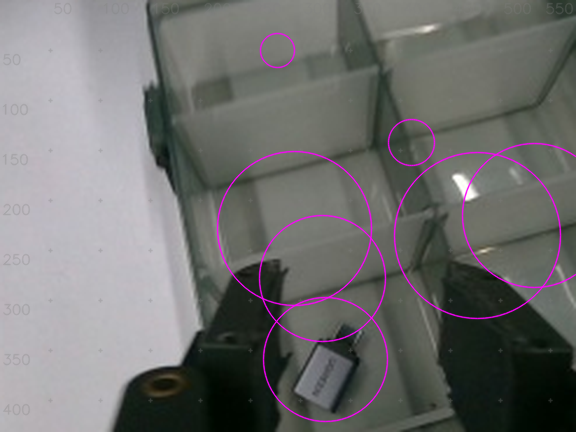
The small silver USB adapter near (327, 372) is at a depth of 152 mm.
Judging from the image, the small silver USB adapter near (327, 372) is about 26 mm long.
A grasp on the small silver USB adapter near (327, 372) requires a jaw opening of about 15 mm.
